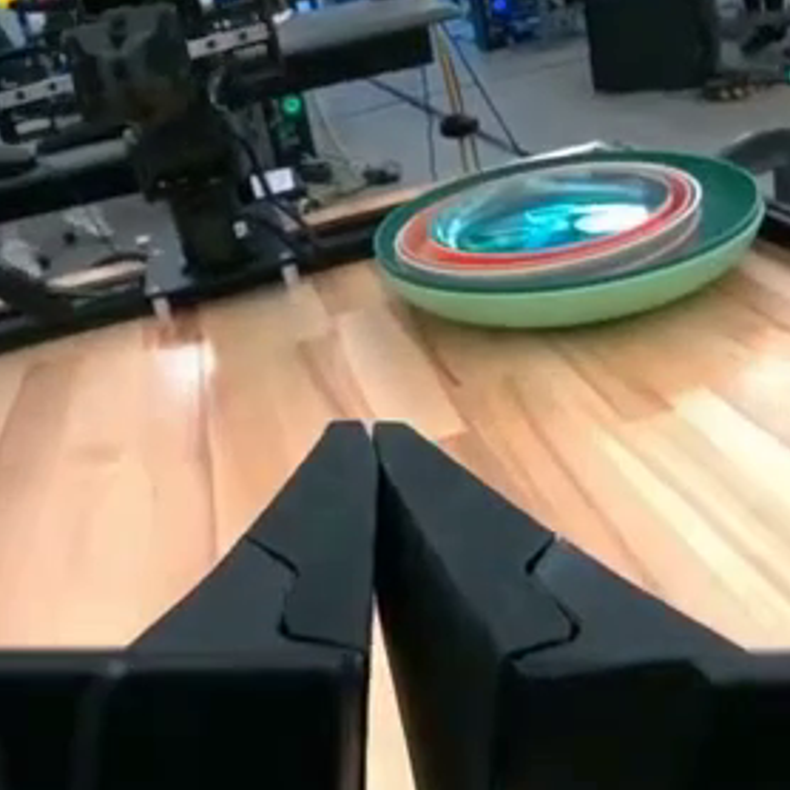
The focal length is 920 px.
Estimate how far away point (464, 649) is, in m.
0.070
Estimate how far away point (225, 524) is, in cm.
43.8
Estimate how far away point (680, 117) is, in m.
3.632
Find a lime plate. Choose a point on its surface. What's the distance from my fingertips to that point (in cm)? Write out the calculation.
Where the fingertips would meet: pixel (385, 454), depth ≈ 10.9 cm
Lime plate: pixel (549, 302), depth ≈ 51.9 cm
Ahead = object depth − fingertip depth = 51.9 − 10.9 = 41.0 cm
Right of the fingertips ≈ 13.2 cm
Down from the fingertips ≈ -1.6 cm
Distance = √(ahead² + right² + down²) = √(41.0² + 13.2² + (-1.6)²) = 43.1 cm
